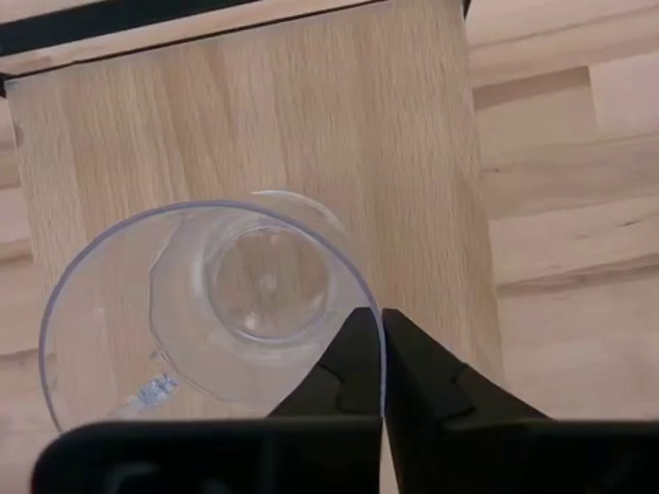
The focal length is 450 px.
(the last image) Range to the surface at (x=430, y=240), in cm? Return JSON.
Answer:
{"estimate_cm": 17.0}
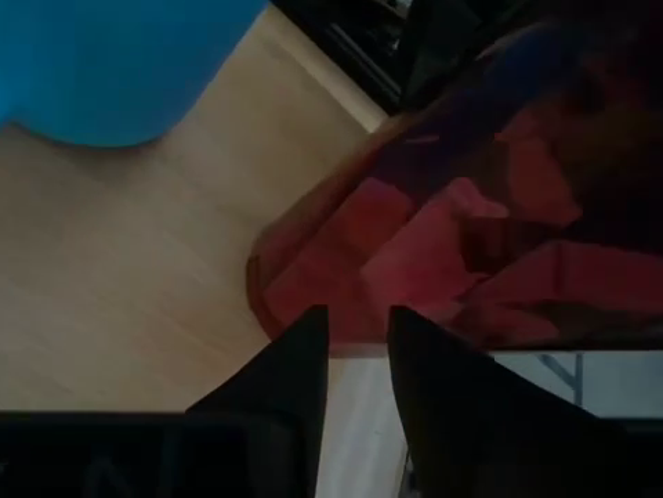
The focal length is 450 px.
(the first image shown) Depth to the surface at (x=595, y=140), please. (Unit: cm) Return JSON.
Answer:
{"estimate_cm": 29.1}
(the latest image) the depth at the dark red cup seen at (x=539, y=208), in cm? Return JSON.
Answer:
{"estimate_cm": 9.4}
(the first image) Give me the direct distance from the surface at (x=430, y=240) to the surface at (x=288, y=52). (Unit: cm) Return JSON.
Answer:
{"estimate_cm": 9.2}
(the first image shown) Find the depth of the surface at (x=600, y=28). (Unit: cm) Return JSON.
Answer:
{"estimate_cm": 28.8}
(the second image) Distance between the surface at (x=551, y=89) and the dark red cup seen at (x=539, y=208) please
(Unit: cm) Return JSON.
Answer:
{"estimate_cm": 2.3}
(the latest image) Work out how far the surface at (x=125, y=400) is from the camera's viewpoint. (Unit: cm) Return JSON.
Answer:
{"estimate_cm": 14.6}
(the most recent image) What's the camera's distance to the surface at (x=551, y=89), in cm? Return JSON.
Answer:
{"estimate_cm": 8.5}
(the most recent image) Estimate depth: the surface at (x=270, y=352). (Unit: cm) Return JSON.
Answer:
{"estimate_cm": 7.9}
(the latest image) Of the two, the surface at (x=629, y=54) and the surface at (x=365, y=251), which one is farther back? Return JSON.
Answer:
{"estimate": "surface at (x=365, y=251)"}
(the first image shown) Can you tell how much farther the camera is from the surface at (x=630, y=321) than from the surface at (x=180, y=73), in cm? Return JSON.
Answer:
{"estimate_cm": 11.0}
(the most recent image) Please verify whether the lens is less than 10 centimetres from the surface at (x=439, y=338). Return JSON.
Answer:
{"estimate": true}
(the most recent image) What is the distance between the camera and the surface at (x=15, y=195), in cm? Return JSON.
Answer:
{"estimate_cm": 14.6}
